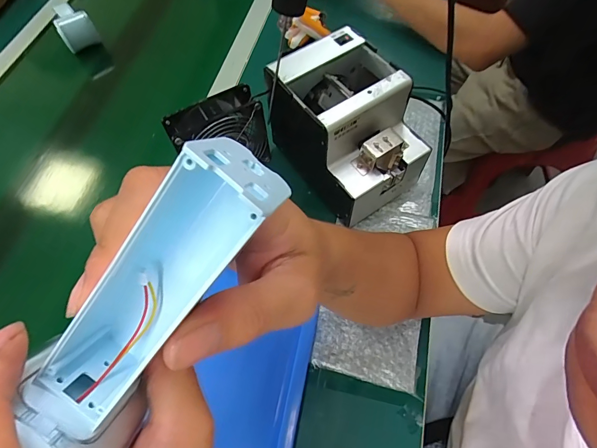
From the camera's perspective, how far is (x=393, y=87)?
404mm

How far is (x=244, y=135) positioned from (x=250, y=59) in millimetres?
257

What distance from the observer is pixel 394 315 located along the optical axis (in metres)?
0.34

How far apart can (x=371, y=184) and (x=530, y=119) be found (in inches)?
23.47

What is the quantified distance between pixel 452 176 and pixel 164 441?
1076 millimetres

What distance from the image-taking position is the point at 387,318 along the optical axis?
34.5 cm

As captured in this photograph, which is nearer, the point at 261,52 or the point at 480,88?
the point at 261,52

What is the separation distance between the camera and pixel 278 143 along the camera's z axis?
0.54m

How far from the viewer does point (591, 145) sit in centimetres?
88.3

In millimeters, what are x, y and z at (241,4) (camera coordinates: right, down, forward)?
(-139, -530, 888)

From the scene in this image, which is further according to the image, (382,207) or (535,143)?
(535,143)

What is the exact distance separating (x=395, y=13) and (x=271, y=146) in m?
0.39

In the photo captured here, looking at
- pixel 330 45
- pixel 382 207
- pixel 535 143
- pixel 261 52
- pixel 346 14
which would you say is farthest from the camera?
pixel 535 143

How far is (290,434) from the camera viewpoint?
379mm

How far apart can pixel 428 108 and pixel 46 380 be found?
57.8cm

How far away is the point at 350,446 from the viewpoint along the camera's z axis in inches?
14.74

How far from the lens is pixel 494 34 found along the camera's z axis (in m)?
0.60

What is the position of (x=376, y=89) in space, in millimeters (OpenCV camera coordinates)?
(85, -147, 401)

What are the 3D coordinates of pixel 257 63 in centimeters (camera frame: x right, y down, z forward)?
(-7.4, -28.6, 65.3)

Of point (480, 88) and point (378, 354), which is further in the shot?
point (480, 88)

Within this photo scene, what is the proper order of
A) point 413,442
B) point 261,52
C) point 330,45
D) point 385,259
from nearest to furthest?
1. point 385,259
2. point 413,442
3. point 330,45
4. point 261,52

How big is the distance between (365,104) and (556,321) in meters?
0.26

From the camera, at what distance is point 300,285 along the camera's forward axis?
0.15 meters
